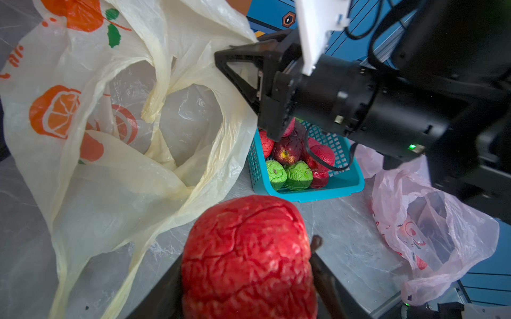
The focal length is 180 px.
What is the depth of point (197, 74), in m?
0.21
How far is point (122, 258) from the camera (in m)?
0.26
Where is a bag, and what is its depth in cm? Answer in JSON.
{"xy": [455, 247], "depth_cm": 45.3}
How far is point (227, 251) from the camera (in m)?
0.07
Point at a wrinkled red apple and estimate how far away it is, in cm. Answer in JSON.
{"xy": [286, 148], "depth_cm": 39.7}
